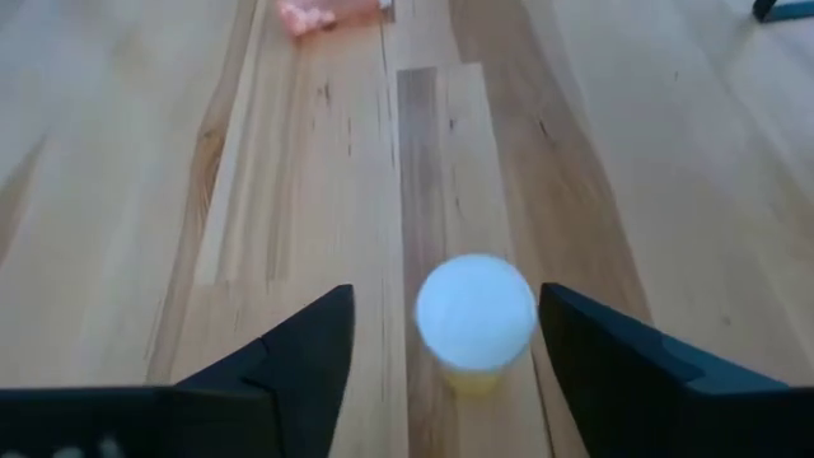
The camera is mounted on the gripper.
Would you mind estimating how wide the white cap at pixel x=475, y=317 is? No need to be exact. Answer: Around 3 cm
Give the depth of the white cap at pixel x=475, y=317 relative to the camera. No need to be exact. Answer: Around 9 cm
